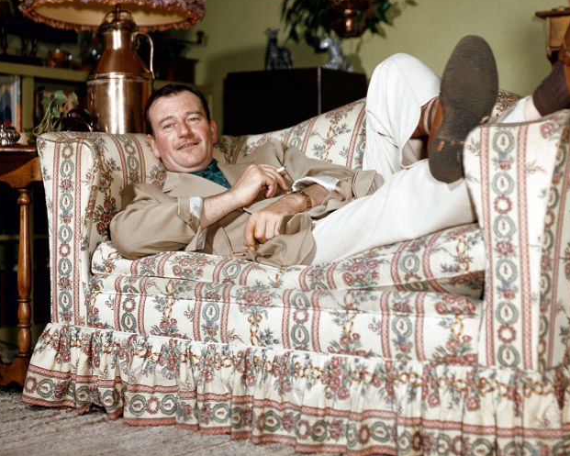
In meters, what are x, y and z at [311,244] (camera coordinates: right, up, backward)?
(0.07, -0.04, -2.32)

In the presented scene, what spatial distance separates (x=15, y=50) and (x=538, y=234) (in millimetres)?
3216

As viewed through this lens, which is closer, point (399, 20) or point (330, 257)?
point (330, 257)

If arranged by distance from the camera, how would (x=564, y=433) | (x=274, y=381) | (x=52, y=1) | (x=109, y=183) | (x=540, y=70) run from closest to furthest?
1. (x=564, y=433)
2. (x=274, y=381)
3. (x=109, y=183)
4. (x=52, y=1)
5. (x=540, y=70)

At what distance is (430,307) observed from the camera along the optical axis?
1.94 meters

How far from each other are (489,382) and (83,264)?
47.4 inches

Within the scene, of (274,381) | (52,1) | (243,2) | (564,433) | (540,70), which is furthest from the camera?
(243,2)

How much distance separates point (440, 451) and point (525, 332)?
31 centimetres

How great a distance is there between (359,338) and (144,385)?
0.64m

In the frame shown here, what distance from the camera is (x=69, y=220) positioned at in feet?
8.49

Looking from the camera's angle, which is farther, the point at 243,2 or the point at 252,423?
the point at 243,2

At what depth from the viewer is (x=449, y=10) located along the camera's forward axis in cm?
412

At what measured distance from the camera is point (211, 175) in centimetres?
278

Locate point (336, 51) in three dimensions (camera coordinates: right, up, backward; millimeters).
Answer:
(229, 788, -4166)

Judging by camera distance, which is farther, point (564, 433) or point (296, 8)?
point (296, 8)

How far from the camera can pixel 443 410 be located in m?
1.91

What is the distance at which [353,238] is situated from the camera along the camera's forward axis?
7.38 feet

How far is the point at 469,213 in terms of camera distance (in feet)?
6.69

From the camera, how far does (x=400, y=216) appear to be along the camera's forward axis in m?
2.14

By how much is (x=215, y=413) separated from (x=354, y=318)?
1.48 ft

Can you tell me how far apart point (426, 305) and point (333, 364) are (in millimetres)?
271

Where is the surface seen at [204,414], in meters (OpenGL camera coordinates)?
(-0.19, -0.44, -2.29)

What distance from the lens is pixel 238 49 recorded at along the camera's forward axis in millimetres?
4848
